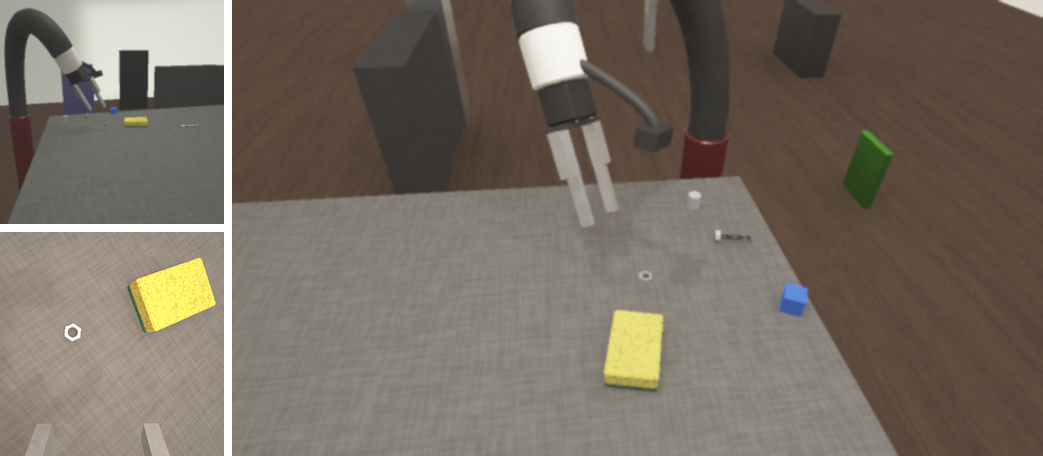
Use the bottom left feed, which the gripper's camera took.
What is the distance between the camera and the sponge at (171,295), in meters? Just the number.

0.20

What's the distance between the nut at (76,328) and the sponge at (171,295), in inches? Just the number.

4

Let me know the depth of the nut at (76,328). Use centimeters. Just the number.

18

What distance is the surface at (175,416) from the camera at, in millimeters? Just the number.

233

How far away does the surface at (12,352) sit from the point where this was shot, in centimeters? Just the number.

17

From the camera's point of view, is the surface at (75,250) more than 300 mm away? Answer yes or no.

no

